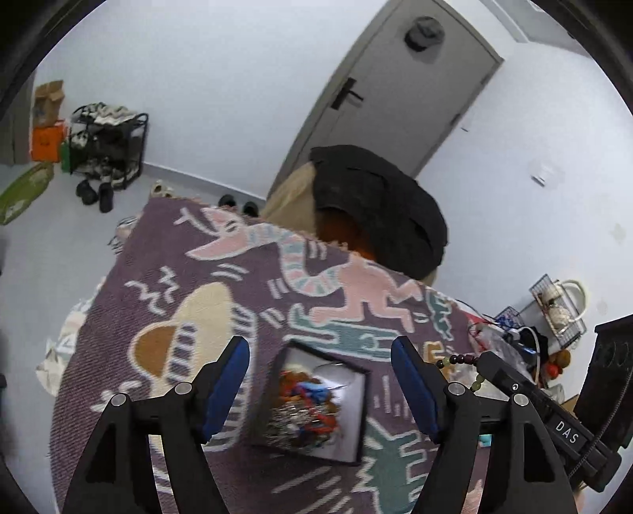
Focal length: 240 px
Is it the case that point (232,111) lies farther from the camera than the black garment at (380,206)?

Yes.

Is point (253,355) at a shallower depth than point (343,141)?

Yes.

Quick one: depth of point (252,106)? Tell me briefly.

Along the camera's viewing axis, point (252,106) is 118.3 centimeters out.

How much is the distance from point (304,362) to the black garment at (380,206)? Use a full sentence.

The distance of point (304,362) from the black garment at (380,206) is about 48.3 centimeters.

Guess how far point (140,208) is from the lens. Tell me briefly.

The picture puts point (140,208) at a depth of 117.8 centimeters.

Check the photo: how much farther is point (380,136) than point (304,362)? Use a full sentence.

The camera's distance to point (380,136) is greater than its distance to point (304,362) by 111.6 centimeters.

